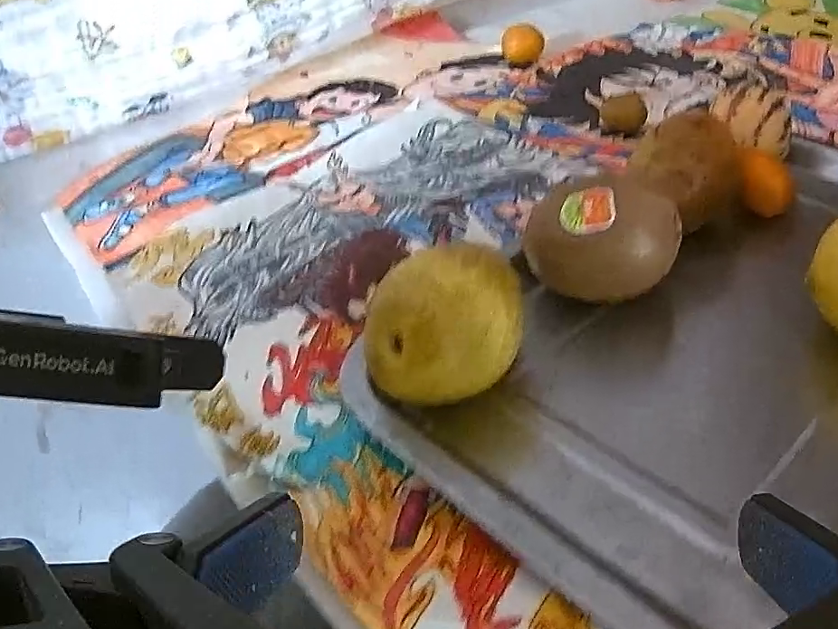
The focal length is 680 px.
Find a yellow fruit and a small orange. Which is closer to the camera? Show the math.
Yellow fruit: at (444, 319), depth ~ 21.0 cm
Small orange: at (771, 193), depth ~ 30.2 cm
Depths: 21.0 < 30.2
Closer: yellow fruit
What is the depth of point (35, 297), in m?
0.421
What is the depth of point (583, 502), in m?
0.204
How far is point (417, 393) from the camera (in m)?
0.218
